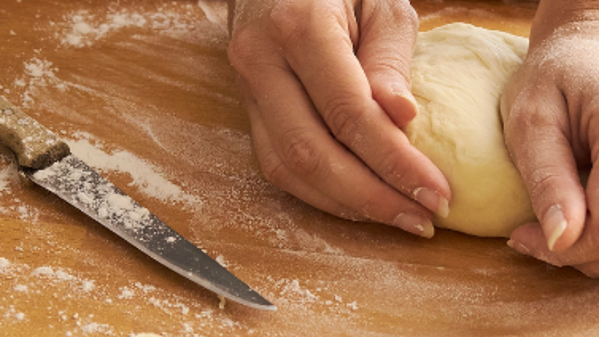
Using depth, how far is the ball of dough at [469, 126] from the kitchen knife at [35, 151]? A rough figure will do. Approximately 0.15 meters
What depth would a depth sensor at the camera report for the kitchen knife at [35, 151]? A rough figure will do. Approximately 0.63 meters
